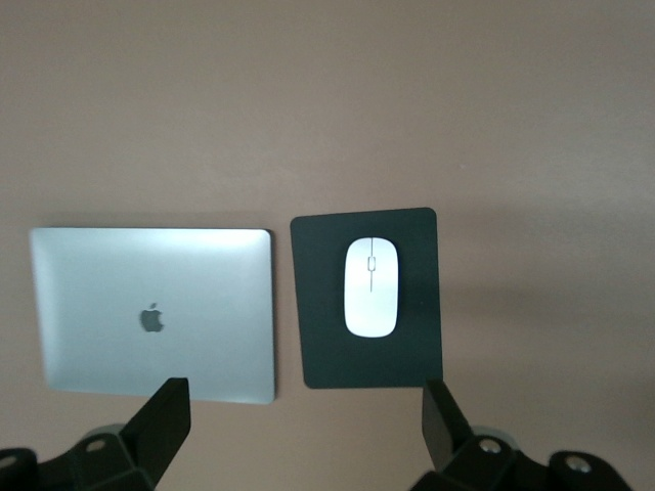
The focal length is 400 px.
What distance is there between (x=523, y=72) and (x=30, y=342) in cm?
67.3

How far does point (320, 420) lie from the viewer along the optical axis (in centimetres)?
48.3

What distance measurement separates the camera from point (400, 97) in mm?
425

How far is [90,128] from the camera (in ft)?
1.527

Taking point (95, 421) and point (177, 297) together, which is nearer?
point (177, 297)

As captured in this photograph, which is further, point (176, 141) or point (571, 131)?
point (176, 141)

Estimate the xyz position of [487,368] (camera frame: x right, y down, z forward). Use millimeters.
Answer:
(180, 136, 453)

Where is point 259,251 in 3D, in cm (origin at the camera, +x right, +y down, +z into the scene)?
(-8.1, 0.1, 45.2)

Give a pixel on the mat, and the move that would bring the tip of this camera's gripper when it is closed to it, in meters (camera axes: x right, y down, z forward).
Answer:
[319, 353], offset (-0.003, 0.061, 0.307)

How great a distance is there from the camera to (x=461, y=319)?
1.473ft

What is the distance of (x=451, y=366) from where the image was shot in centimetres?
45.7

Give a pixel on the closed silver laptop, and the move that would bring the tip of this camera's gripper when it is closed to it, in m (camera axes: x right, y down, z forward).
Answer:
(155, 308), offset (-0.202, 0.009, 0.314)

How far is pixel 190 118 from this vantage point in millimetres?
451

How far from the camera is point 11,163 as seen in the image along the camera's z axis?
0.482 m

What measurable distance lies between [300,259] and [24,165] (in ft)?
1.179

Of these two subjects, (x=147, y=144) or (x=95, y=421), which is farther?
(x=95, y=421)

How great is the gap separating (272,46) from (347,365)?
1.218 ft

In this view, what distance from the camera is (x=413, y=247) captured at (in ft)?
1.451

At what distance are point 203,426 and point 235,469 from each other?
7.0 cm
